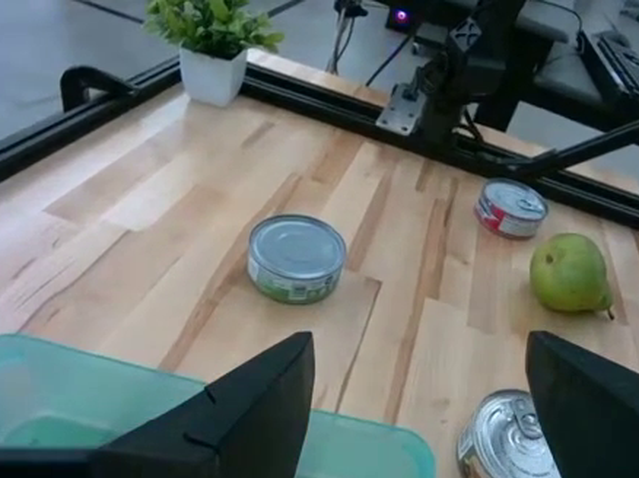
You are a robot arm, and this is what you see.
the depth at the pear?
The camera is 45.6 centimeters from the pear.
What planar nudge makes the fingers point straight at the pale teal bin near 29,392?
That's 21.7 centimeters to the left and 10.8 centimeters down.
Looking at the gripper, is the can near 295,242 off to its left or its right?
Going by the photo, left.
What is the projected distance from the fingertips to the can near 295,242 along the approach direction?
Roughly 30.4 centimeters.
What forward distance along the gripper's pointing direction separates the fingertips from the pale teal bin?
13.5 centimeters in the pointing direction.
Which way must you shift to be aligned with the pear: left or right?
Right.
